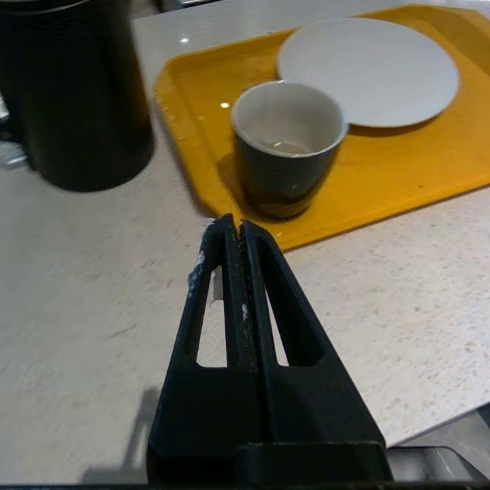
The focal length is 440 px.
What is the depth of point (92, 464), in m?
0.304
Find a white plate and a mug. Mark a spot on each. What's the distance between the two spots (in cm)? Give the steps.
White plate: pixel (363, 58), depth ≈ 53.4 cm
Mug: pixel (288, 118), depth ≈ 40.3 cm
Gap across the image ≈ 16.1 cm
Depth gap = 53.4 - 40.3 = 13.1 cm
Total distance = √(gap across the image² + depth gap²) = √(16.1² + 13.1²) = 20.8 cm
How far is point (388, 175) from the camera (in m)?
0.445
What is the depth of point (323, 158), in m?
0.346
